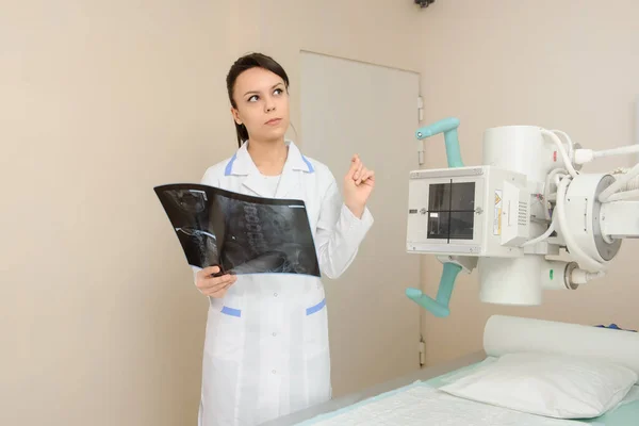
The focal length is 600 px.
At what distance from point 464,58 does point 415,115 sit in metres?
0.36

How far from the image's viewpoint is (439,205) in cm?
119

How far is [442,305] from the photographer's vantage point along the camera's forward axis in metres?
1.32

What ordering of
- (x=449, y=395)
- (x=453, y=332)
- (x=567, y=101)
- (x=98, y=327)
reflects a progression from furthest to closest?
(x=453, y=332) > (x=567, y=101) > (x=98, y=327) > (x=449, y=395)

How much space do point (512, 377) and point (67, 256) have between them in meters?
1.37

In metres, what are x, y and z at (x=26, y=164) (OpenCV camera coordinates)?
(-0.89, -0.15, 1.82)

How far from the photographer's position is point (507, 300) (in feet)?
4.07

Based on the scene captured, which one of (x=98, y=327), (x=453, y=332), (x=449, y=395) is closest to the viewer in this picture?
(x=449, y=395)

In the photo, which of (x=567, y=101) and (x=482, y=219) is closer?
(x=482, y=219)

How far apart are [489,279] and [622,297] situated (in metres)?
1.32

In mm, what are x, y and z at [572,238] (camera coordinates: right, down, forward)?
(484, 48, 1153)

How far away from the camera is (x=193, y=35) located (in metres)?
2.23

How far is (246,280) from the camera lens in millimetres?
1485

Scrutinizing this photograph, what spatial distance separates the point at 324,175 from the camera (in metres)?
1.60

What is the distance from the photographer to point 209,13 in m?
2.28

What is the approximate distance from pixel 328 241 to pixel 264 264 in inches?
9.7

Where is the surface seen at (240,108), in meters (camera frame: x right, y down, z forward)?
(-0.21, -0.27, 1.57)

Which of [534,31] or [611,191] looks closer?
[611,191]

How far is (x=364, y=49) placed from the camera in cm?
275

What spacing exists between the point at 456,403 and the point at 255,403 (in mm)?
478

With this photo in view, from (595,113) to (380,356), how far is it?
1411mm

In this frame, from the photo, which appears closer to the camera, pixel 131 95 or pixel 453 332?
pixel 131 95

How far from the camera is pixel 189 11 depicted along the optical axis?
7.27 ft
